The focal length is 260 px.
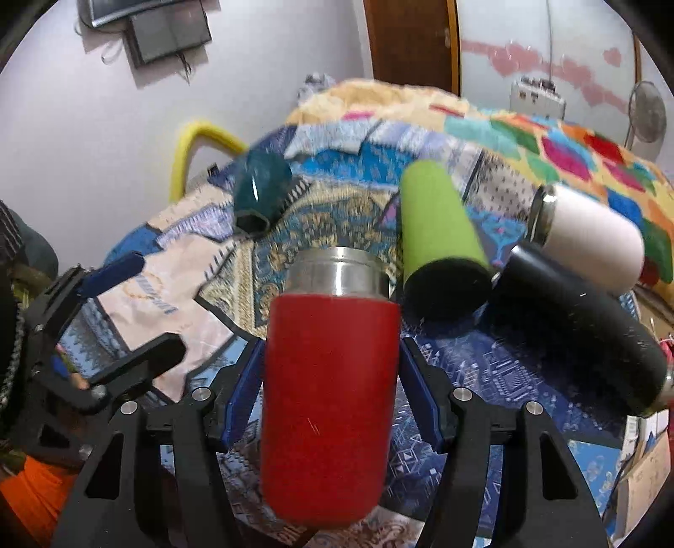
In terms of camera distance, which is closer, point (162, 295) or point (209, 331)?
point (209, 331)

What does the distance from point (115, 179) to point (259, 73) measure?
3.365 ft

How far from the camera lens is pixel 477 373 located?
154mm

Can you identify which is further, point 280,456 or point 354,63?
point 354,63

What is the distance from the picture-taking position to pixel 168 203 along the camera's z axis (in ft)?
3.492

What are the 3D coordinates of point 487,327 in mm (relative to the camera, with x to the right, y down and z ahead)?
(124, 37, 175)

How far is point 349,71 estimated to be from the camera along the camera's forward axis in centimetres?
185.8

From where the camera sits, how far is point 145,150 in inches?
33.22

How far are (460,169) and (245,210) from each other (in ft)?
1.287

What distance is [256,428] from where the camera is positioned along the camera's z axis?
147 mm

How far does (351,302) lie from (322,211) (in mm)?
234

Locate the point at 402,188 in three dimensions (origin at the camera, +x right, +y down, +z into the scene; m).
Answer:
(0.076, -0.095, 0.253)

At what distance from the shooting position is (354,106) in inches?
24.56

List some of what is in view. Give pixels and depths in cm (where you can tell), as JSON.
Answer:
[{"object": "red cup", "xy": [329, 401], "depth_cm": 8.4}, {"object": "black cup", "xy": [581, 329]}]

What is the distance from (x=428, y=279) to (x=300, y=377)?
10.8cm

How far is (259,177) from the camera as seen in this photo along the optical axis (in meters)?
0.275

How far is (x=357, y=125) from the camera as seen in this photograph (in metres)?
0.513

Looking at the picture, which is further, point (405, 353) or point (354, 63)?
point (354, 63)
